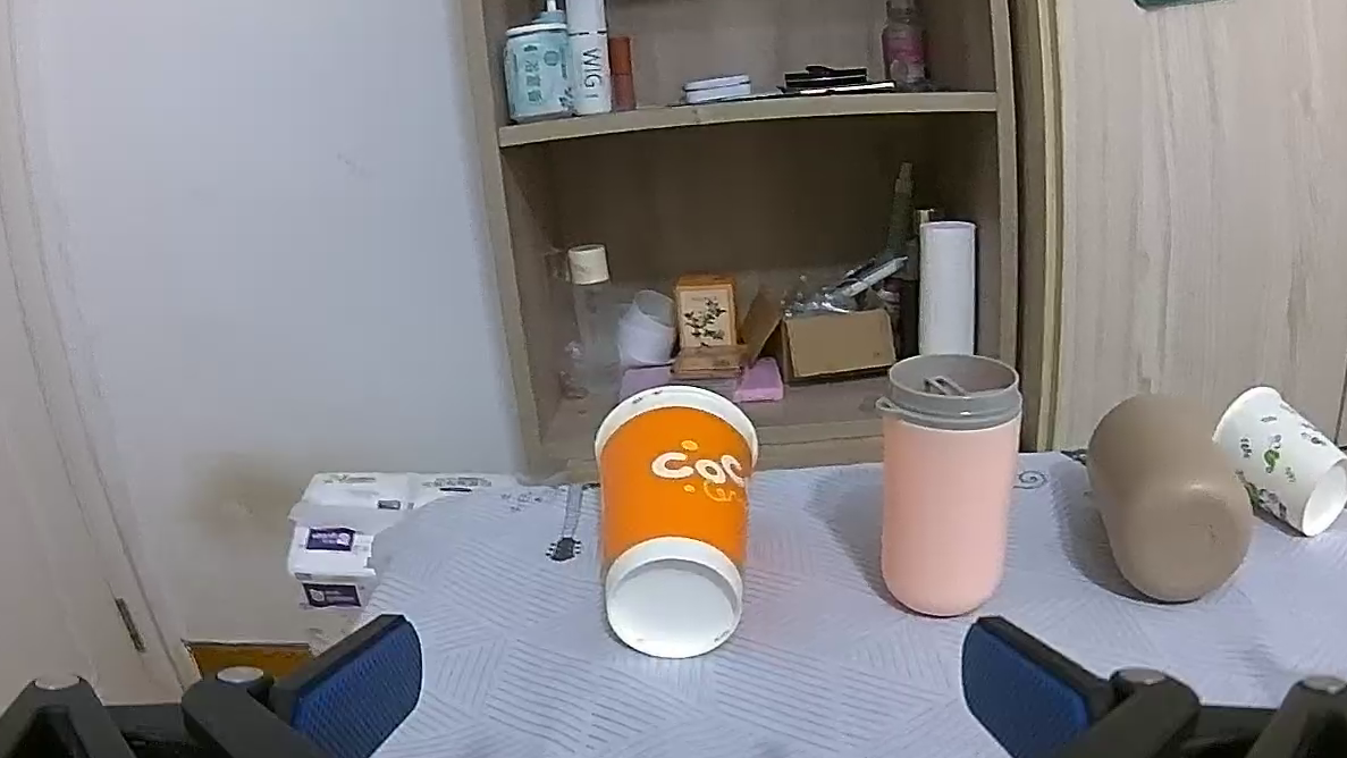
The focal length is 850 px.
Ranking the white floral paper cup near <1286, 458> and the white patterned cloth by depth, the farther comes out as the white floral paper cup.
Along the camera's viewing axis, the tan cup near <1169, 498> is 33.7 cm out.
The distance from the camera to the pink tumbler is 34.4 cm.
The longest side of the pink tumbler is approximately 12.2 cm.
The true width of the orange paper cup near <675, 527> is 6.8 cm.
